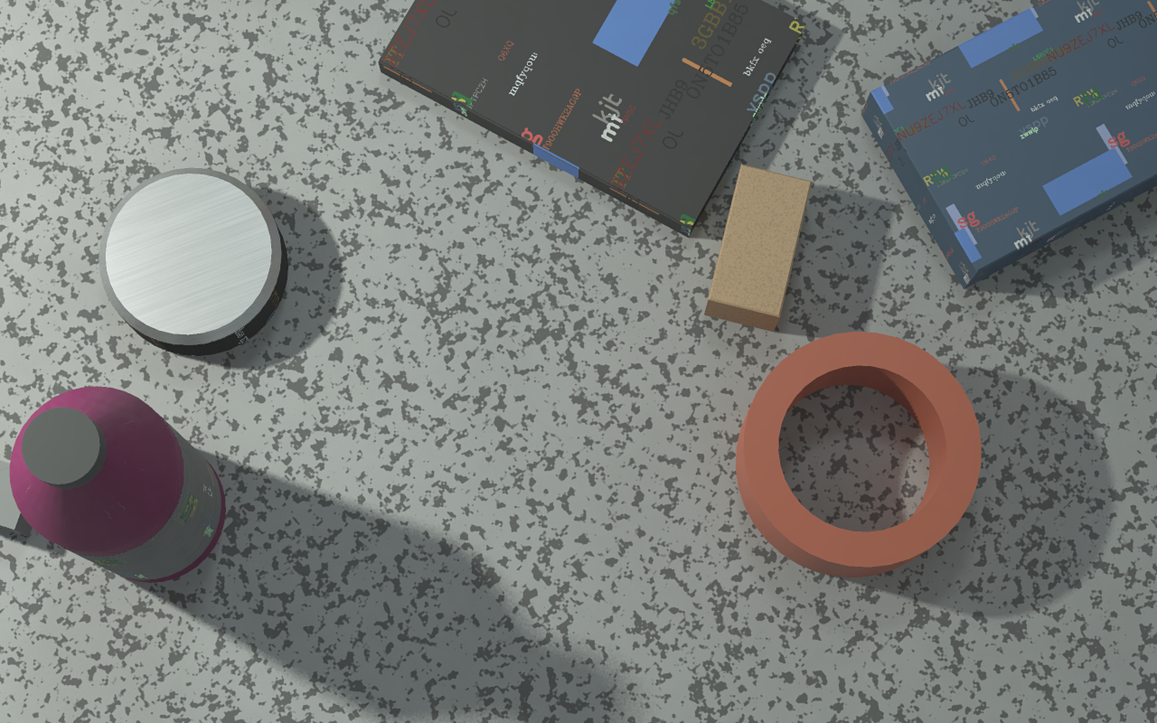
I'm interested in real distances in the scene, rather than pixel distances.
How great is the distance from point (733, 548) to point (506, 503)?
10.8 centimetres

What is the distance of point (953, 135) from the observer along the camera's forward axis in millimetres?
1047

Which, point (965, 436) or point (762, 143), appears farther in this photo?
point (762, 143)

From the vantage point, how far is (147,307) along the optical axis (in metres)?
1.031

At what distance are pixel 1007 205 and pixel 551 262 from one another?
21.7 centimetres

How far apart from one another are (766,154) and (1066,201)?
0.145 m

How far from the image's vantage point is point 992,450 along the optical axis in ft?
3.465

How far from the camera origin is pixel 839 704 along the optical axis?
3.388 feet

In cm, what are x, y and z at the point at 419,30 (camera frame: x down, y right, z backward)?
(-16.0, -7.7, -107.7)

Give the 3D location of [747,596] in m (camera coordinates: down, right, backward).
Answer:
(0.110, 0.079, -1.042)

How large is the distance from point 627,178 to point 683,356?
8.9 centimetres

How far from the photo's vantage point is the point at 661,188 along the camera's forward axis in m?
1.062

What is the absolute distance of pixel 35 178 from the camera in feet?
3.540

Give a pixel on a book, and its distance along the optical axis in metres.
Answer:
(606,85), 1.072 metres

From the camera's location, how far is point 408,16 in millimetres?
1078

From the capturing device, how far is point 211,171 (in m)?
1.047
